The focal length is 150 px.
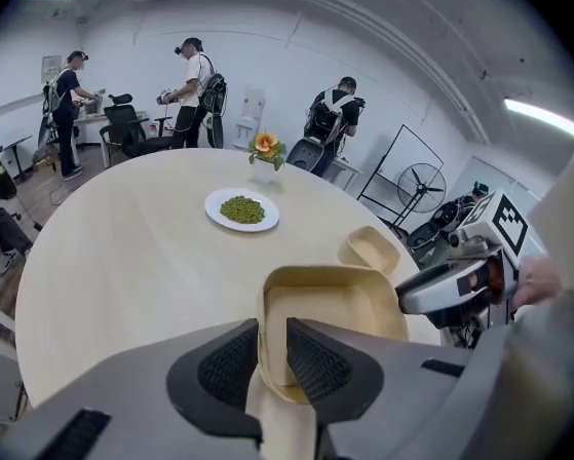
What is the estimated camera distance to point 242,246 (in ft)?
0.802

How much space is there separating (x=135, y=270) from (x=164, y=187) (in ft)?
0.744

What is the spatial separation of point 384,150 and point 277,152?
2.866 meters

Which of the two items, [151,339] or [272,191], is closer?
[151,339]

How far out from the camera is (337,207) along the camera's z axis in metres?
0.523

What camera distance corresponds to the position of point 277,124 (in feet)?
7.133

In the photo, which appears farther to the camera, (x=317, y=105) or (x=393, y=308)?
(x=317, y=105)

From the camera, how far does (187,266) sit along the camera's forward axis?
0.595 feet

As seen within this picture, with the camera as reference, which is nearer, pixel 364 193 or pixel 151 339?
pixel 151 339

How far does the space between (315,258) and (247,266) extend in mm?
130

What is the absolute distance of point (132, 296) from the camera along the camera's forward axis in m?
0.121

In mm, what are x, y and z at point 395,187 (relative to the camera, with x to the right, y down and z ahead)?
(1953, -775, 2481)

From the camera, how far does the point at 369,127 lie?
2179 millimetres

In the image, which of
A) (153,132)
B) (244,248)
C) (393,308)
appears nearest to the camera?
(393,308)

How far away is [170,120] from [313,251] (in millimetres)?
3003

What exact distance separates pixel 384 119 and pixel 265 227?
3063 mm

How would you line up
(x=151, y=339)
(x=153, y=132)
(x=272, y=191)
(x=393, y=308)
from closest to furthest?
(x=151, y=339) → (x=393, y=308) → (x=272, y=191) → (x=153, y=132)

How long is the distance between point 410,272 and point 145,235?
2.113 ft

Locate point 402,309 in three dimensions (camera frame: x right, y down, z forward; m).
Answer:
(0.132, 0.086, 0.142)

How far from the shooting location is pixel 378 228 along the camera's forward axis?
54.2cm

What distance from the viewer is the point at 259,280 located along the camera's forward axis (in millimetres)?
209

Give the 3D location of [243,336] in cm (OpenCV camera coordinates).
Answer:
(-2.5, 6.4, 7.8)

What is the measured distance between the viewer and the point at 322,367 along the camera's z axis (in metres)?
0.066
